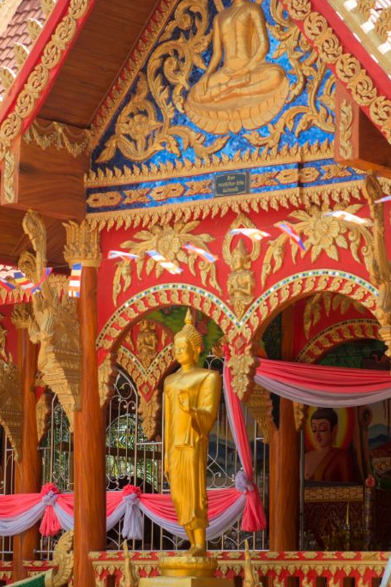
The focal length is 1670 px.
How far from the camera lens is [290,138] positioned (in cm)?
1046

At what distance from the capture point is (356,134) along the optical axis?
941 centimetres

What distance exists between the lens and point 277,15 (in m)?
10.6

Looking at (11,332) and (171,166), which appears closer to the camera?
(171,166)

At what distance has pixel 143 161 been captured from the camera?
36.9 feet

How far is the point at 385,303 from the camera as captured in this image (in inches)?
375

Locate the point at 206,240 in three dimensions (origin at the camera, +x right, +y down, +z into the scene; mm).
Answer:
(70, -343, 10839)

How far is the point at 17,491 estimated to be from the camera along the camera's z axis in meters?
13.9

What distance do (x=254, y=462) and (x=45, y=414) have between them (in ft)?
6.06

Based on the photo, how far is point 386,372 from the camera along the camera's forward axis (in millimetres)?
11570

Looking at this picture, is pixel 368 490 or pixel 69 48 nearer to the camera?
pixel 69 48

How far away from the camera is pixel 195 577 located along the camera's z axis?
394 inches

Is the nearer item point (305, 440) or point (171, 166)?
point (171, 166)

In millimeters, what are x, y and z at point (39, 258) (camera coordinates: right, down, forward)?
(-1059, -236, 11313)

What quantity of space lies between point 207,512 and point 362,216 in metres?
2.28

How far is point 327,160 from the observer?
1025 centimetres

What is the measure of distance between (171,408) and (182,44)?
2.45 metres

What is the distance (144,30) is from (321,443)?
407 centimetres

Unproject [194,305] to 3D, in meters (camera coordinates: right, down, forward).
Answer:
(-0.01, 0.08, 10.88)

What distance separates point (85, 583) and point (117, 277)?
6.72ft

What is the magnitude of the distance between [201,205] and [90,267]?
103 cm
